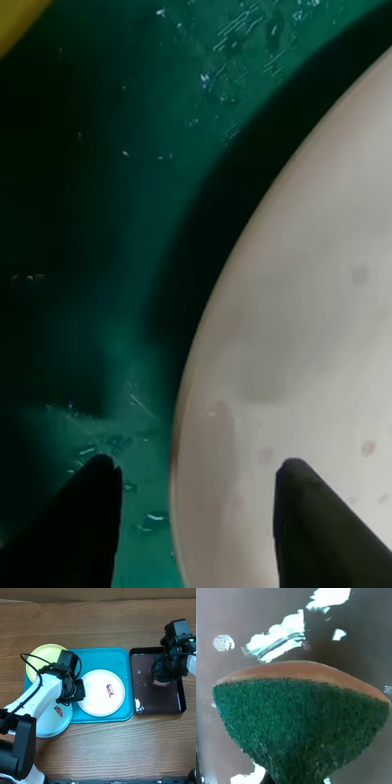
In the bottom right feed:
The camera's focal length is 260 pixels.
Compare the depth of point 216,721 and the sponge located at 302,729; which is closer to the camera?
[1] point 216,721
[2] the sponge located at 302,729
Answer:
[2] the sponge located at 302,729
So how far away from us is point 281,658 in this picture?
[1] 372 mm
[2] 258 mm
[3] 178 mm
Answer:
[3] 178 mm
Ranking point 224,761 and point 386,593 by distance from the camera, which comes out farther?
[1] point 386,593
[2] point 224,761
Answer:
[2] point 224,761
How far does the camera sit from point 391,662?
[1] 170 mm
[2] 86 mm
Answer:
[1] 170 mm
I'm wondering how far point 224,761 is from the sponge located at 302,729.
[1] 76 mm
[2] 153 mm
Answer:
[2] 153 mm
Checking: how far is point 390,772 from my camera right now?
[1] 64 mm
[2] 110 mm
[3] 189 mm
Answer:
[3] 189 mm
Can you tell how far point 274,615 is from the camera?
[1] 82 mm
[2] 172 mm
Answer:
[2] 172 mm
